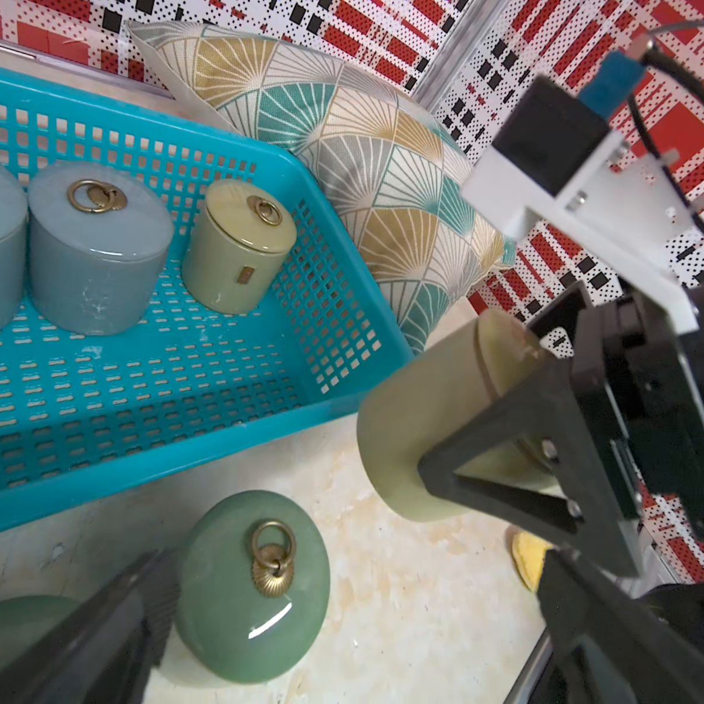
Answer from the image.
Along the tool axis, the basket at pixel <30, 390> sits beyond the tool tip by 15.5 cm.
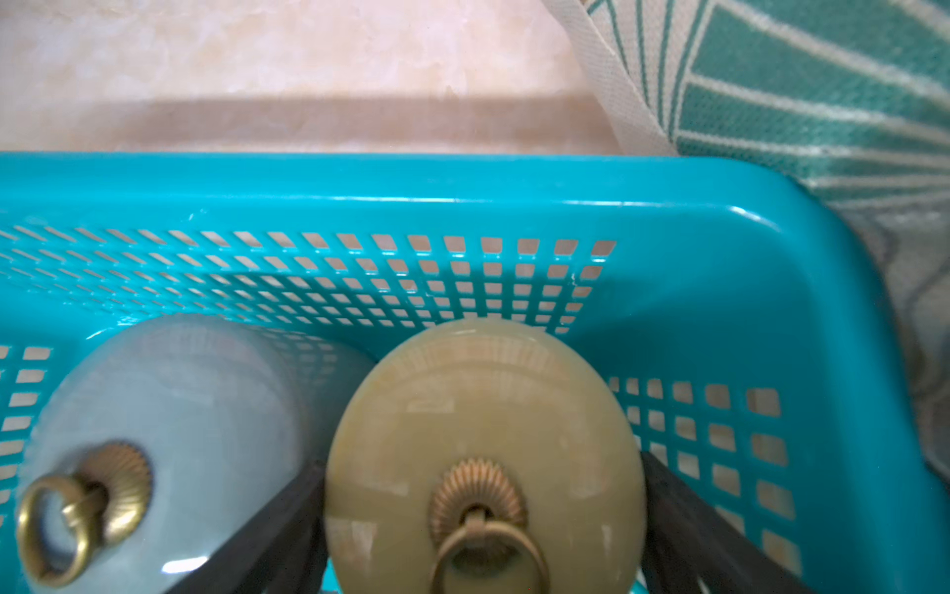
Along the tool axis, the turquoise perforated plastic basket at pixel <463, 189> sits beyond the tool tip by 2.7 cm.
